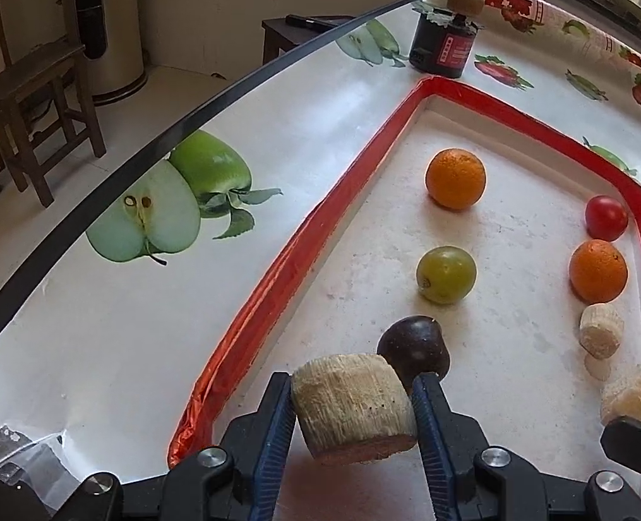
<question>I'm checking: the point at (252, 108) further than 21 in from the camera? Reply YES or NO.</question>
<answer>NO</answer>
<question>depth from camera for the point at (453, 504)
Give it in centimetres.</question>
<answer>About 6.4 cm</answer>
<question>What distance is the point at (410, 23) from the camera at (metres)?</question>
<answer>About 0.386 m</answer>
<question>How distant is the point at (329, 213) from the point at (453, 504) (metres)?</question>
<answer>About 0.128 m</answer>
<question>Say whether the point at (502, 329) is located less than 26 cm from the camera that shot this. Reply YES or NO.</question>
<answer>YES</answer>
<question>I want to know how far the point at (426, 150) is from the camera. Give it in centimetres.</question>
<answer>About 24.8 cm</answer>
